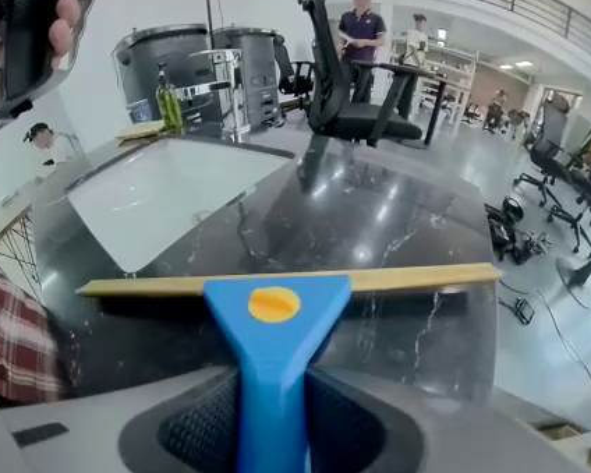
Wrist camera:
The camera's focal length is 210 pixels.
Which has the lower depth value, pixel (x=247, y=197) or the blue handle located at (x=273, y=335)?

The blue handle located at (x=273, y=335).

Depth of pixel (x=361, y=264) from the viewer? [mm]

Approx. 177 mm.

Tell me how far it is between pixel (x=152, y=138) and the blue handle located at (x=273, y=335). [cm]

Approx. 64.3 cm.

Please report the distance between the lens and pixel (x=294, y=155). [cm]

Approx. 34.9 cm.

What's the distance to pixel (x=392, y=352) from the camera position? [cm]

Approx. 12.2 cm.

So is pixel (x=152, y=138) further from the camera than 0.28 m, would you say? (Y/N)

Y.

